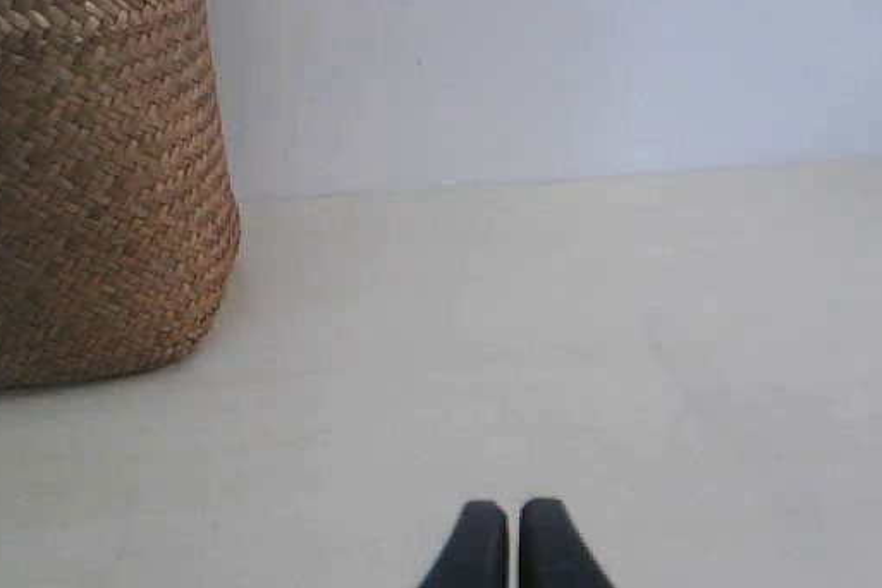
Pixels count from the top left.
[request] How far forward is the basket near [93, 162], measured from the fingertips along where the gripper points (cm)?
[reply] 31.3cm
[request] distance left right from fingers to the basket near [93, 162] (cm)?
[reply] 20.0cm left
